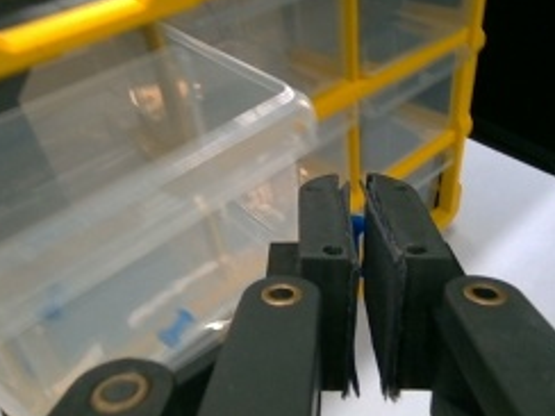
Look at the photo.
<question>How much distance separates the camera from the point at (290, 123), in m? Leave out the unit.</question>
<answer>0.149</answer>
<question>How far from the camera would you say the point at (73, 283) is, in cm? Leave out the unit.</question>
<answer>12.4</answer>
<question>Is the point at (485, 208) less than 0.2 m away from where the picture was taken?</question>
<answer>No.</answer>
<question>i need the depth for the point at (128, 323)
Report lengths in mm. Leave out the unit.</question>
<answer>170</answer>
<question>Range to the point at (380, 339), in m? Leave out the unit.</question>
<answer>0.085</answer>
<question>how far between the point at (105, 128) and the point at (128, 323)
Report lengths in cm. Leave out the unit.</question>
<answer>7.6</answer>
